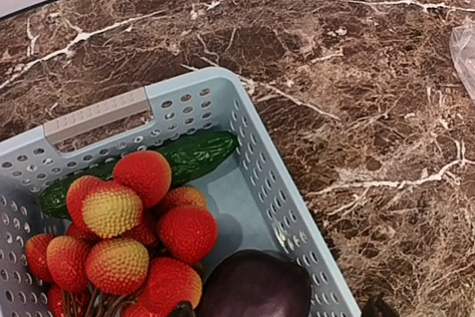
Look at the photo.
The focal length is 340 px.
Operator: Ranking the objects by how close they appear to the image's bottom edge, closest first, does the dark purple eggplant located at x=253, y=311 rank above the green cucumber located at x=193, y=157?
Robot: yes
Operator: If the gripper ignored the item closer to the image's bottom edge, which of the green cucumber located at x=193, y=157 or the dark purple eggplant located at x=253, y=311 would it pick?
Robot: the green cucumber
